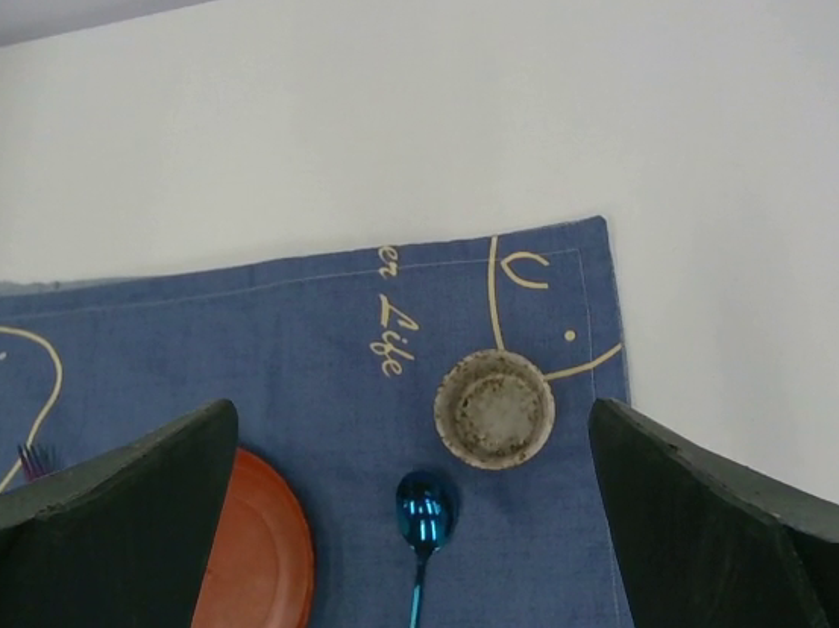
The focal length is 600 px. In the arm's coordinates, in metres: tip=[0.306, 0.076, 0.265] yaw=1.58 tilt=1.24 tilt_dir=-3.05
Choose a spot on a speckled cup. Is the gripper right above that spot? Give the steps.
Speckled cup: at (495, 401)
Where the gripper would land: (503, 496)
Offset right in the picture ≈ -0.002 m
Offset up in the picture ≈ 0.060 m
Picture right, in the arm's axes = (cos(yaw), sin(yaw)) = (cos(1.58), sin(1.58)) = (-0.009, 1.000)
Picture up, in the arm's axes = (-sin(yaw), cos(yaw)) = (-1.000, -0.009)
Move = offset right × picture right + offset up × picture up = -0.002 × (-0.009, 1.000) + 0.060 × (-1.000, -0.009) = (-0.060, -0.003) m
Goal = tip + move = (0.306, 0.076) + (-0.060, -0.003) = (0.246, 0.073) m
Length of the move = √((-0.060)² + (-0.003)²) = 0.060 m
Lined up (within 0.02 m)? 0.060 ≥ 0.02, so no
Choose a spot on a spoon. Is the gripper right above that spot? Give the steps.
Spoon: at (428, 507)
Where the gripper would land: (503, 496)
Offset right in the picture ≈ -0.043 m
Offset up in the picture ≈ -0.008 m
Picture right, in the arm's axes = (cos(yaw), sin(yaw)) = (cos(1.58), sin(1.58)) = (-0.009, 1.000)
Picture up, in the arm's axes = (-sin(yaw), cos(yaw)) = (-1.000, -0.009)
Move = offset right × picture right + offset up × picture up = -0.043 × (-0.009, 1.000) + (-0.008) × (-1.000, -0.009) = (0.008, -0.043) m
Goal = tip + move = (0.306, 0.076) + (0.008, -0.043) = (0.314, 0.033) m
Length of the move = √(0.008² + (-0.043)²) = 0.044 m
Lined up (within 0.02 m)? 0.044 ≥ 0.02, so no
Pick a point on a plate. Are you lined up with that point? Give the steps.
Plate: at (249, 624)
Where the gripper would land: (503, 496)
Offset right in the picture ≈ -0.168 m
Offset up in the picture ≈ -0.078 m
Picture right, in the arm's axes = (cos(yaw), sin(yaw)) = (cos(1.58), sin(1.58)) = (-0.009, 1.000)
Picture up, in the arm's axes = (-sin(yaw), cos(yaw)) = (-1.000, -0.009)
Move = offset right × picture right + offset up × picture up = -0.168 × (-0.009, 1.000) + (-0.078) × (-1.000, -0.009) = (0.080, -0.167) m
Goal = tip + move = (0.306, 0.076) + (0.080, -0.167) = (0.386, -0.091) m
Length of the move = √(0.080² + (-0.167)²) = 0.185 m
Lined up (within 0.02 m)? 0.185 ≥ 0.02, so no
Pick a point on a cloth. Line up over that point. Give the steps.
Cloth: at (329, 348)
Where the gripper would land: (503, 496)
Offset right in the picture ≈ -0.120 m
Offset up in the picture ≈ 0.105 m
Picture right, in the arm's axes = (cos(yaw), sin(yaw)) = (cos(1.58), sin(1.58)) = (-0.009, 1.000)
Picture up, in the arm's axes = (-sin(yaw), cos(yaw)) = (-1.000, -0.009)
Move = offset right × picture right + offset up × picture up = -0.120 × (-0.009, 1.000) + 0.105 × (-1.000, -0.009) = (-0.104, -0.121) m
Goal = tip + move = (0.306, 0.076) + (-0.104, -0.121) = (0.202, -0.045) m
Length of the move = √((-0.104)² + (-0.121)²) = 0.160 m
Lined up already (within 0.02 m)? 0.160 ≥ 0.02, so no
